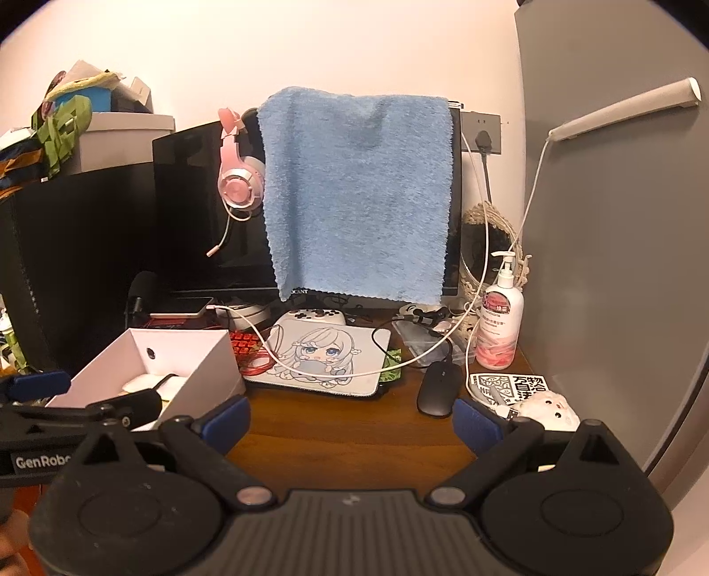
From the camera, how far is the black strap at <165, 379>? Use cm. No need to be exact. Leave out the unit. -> 48
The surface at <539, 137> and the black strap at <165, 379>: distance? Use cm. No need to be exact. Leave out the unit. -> 76
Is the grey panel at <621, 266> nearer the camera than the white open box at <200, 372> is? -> Yep
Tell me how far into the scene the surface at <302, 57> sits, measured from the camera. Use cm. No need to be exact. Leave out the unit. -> 54
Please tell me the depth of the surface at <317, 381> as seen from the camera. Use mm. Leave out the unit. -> 484
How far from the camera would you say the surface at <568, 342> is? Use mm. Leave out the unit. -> 404
